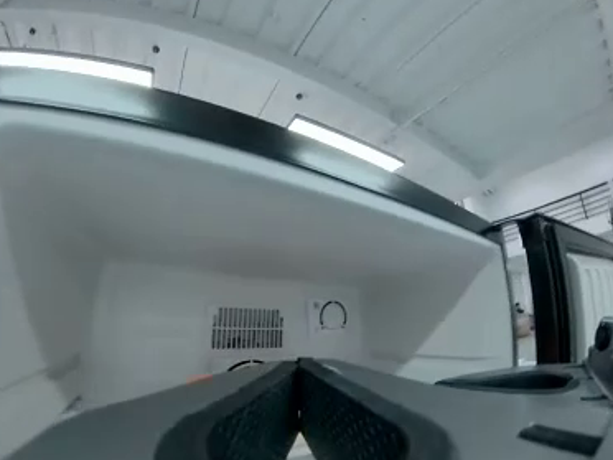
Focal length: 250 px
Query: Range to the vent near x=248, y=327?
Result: 27.9 cm
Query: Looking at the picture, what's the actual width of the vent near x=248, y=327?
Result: 5.1 cm
